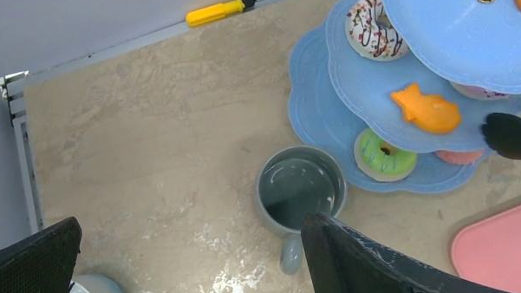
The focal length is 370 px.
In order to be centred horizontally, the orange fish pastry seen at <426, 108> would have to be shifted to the left.
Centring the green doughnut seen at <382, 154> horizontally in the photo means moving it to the left.
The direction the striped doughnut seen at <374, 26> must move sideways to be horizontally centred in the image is left.
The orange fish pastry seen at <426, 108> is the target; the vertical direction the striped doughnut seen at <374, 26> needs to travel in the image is down.
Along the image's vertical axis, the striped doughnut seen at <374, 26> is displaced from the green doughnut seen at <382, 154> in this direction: up.
